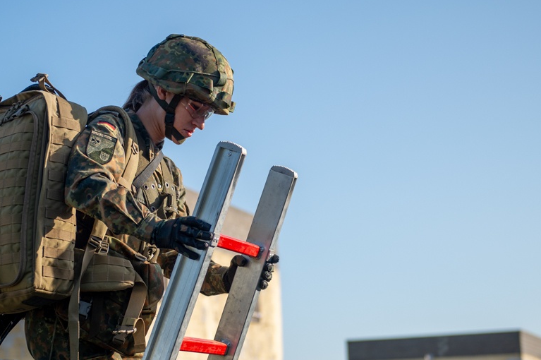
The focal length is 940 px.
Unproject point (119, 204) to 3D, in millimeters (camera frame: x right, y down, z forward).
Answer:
(-605, 98, 3790)

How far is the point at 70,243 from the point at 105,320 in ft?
1.39

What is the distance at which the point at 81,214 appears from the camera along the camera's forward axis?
164 inches

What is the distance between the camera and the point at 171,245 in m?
3.73

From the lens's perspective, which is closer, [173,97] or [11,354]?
[173,97]

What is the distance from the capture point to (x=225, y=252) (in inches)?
991

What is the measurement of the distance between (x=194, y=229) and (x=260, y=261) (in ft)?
3.64

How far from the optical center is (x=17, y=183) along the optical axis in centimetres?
383

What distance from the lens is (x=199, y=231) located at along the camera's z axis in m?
3.76

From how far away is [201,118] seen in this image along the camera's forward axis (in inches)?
178

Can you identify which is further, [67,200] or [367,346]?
[367,346]

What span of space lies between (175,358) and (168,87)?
123 cm

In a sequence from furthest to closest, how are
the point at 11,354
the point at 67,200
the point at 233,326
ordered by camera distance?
the point at 11,354
the point at 233,326
the point at 67,200

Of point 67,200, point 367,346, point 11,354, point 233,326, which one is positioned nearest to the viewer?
point 67,200

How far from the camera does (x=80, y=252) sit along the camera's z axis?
4012mm

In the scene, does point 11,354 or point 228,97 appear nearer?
point 228,97

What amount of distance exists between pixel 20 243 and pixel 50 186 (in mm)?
264

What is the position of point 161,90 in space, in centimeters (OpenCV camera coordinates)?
(-51, -42, 443)

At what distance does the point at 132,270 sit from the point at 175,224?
523 millimetres

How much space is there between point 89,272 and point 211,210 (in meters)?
0.60

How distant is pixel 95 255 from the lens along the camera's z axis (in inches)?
161

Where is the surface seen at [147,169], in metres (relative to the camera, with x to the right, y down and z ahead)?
(-0.56, -0.05, 4.33)

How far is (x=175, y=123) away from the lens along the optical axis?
4.44 metres
